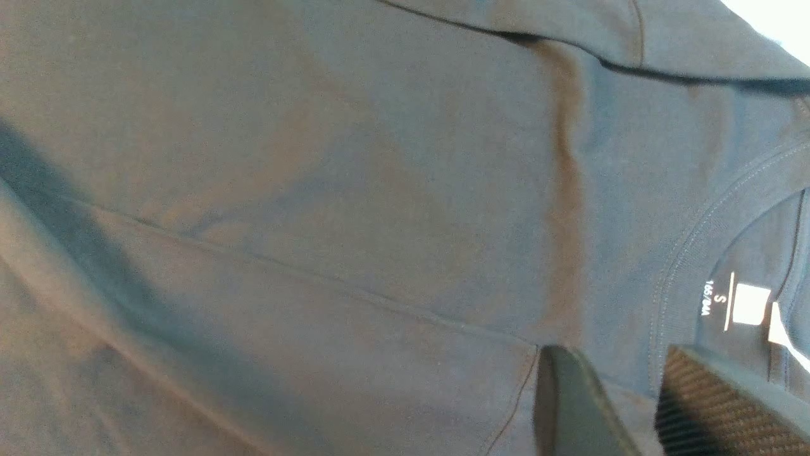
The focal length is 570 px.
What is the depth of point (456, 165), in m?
0.292
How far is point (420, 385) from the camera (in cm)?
28.1
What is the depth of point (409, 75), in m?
0.292
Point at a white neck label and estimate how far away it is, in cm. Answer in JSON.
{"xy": [750, 304], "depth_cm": 30.7}
